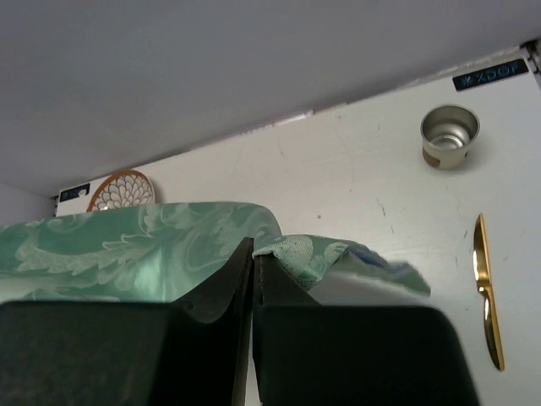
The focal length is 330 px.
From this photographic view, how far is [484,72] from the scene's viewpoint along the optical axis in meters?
0.577

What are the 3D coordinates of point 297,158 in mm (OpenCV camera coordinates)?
(54, -99, 662)

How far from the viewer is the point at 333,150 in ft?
2.094

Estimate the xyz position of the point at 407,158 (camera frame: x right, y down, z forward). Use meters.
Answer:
(0.239, -0.087, 0.580)

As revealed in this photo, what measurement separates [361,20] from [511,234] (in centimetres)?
39.1

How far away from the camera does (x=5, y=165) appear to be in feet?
2.532

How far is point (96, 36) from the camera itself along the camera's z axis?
482 millimetres

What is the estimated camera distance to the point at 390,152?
23.37 inches

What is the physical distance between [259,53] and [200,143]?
28.4 centimetres

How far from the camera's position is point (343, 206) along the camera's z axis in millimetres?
595

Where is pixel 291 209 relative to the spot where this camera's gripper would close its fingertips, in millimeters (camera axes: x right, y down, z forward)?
(45, -14, 483)

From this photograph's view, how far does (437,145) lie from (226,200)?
404 mm

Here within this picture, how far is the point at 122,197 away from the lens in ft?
2.629

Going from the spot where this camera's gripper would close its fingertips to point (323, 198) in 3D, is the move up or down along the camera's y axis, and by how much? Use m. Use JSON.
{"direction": "up", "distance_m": 0.035}

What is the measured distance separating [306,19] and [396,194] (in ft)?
1.033

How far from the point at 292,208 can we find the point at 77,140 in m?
0.492

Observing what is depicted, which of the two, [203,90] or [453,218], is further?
[203,90]

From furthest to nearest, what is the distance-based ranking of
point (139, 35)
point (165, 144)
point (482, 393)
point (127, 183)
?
point (127, 183)
point (165, 144)
point (139, 35)
point (482, 393)

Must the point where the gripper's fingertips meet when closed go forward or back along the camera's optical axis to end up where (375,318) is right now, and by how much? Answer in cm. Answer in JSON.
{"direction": "back", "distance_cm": 11.6}

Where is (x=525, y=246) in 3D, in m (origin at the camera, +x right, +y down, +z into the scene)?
(0.368, 0.056, 0.473)

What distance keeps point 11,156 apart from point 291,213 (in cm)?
65.0

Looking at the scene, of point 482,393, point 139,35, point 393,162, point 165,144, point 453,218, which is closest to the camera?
point 482,393

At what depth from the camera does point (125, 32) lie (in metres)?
0.480

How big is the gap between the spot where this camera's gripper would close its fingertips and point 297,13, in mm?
447

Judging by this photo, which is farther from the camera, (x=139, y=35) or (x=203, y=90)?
(x=203, y=90)

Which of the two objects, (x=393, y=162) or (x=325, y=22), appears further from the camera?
(x=393, y=162)

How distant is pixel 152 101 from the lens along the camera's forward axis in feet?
2.032
